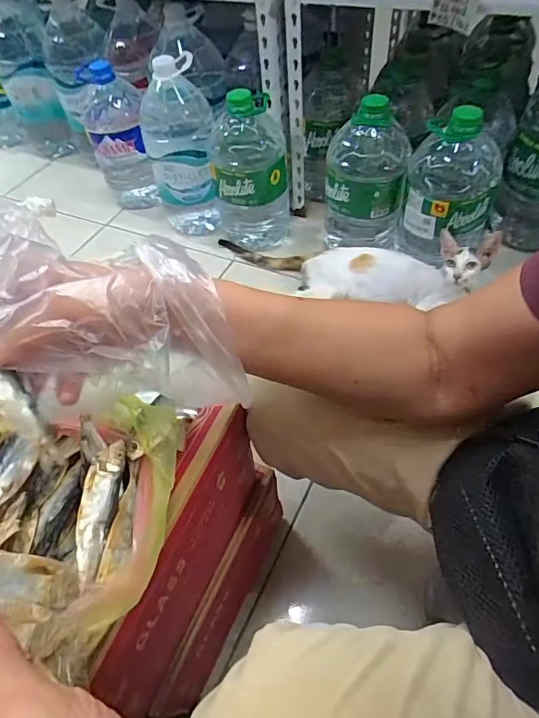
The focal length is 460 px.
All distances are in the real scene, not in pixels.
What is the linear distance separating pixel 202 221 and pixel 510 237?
733mm

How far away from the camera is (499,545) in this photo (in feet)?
1.083

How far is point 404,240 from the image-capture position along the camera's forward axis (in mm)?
963

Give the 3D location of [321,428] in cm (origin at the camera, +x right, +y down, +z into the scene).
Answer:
(4.6, 6.1, 40.8)

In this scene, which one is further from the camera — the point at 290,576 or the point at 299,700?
the point at 290,576

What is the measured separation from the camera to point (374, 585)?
65.4cm

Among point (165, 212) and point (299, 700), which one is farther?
point (165, 212)

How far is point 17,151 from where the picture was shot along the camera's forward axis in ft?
5.143

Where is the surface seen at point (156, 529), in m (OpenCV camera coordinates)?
(-0.070, 0.105, 0.285)

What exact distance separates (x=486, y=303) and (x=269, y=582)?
0.525 m

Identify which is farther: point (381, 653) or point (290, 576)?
point (290, 576)

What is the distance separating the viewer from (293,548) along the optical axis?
0.693 metres

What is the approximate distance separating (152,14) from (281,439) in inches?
44.91

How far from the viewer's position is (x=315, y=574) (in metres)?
0.667

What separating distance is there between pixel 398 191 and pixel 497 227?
26.1cm

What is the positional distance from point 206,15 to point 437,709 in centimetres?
129.9

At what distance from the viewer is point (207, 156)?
103.0cm

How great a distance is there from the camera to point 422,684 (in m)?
0.274

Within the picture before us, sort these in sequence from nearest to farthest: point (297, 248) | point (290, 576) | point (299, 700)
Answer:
point (299, 700) → point (290, 576) → point (297, 248)

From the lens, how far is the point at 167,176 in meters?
1.054

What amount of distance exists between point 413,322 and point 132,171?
1073 mm

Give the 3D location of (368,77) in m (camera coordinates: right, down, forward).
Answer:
(0.265, -0.752, 1.230)

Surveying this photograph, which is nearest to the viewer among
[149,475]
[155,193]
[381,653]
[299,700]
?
[299,700]
